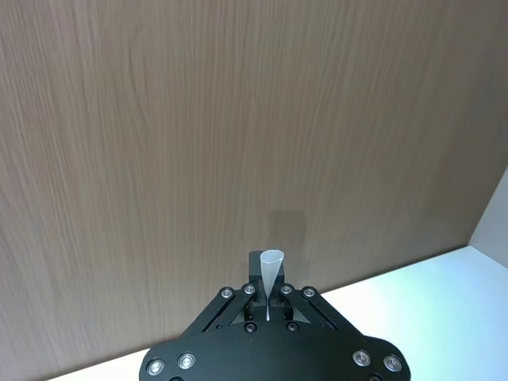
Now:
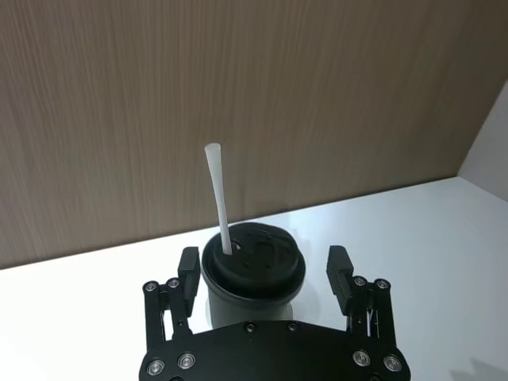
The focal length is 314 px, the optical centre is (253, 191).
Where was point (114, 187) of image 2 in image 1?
[133, 303]
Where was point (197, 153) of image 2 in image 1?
[208, 265]
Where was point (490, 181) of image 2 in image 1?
[504, 251]
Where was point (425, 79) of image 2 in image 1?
[425, 172]
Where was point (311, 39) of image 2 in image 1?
[311, 160]
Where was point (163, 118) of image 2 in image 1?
[176, 243]
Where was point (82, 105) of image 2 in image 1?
[105, 243]
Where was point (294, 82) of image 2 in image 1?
[297, 196]
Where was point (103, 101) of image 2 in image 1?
[123, 237]
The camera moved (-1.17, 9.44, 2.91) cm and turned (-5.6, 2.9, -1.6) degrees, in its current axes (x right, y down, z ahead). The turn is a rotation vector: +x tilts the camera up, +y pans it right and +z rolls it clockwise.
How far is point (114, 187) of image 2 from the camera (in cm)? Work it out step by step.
Same point in image 1: (133, 303)
Lens distortion: small
Corrected for the turn = (133, 303) rotated by (5.6, -2.9, 1.6) degrees = (116, 268)
Shift in y = 268 − 187 = 81 px
Pixels from centre = 268 − 191 = 77 px
Depth = (focal length × move down − pixels from centre × move ahead) ÷ shift = (314 × 9.44 − 77 × 2.91) ÷ 81 = (2964.16 − 224.07) ÷ 81 = 2740.09 ÷ 81 = 33.8 cm
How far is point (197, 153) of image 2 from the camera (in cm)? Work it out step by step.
Same point in image 1: (208, 265)
Lens distortion: small
Corrected for the turn = (208, 265) rotated by (5.6, -2.9, 1.6) degrees = (191, 232)
Shift in y = 232 − 153 = 79 px
Pixels from centre = 232 − 191 = 41 px
Depth = (focal length × move down − pixels from centre × move ahead) ÷ shift = (314 × 9.44 − 41 × 2.91) ÷ 79 = (2964.16 − 119.31) ÷ 79 = 2844.85 ÷ 79 = 36.0 cm
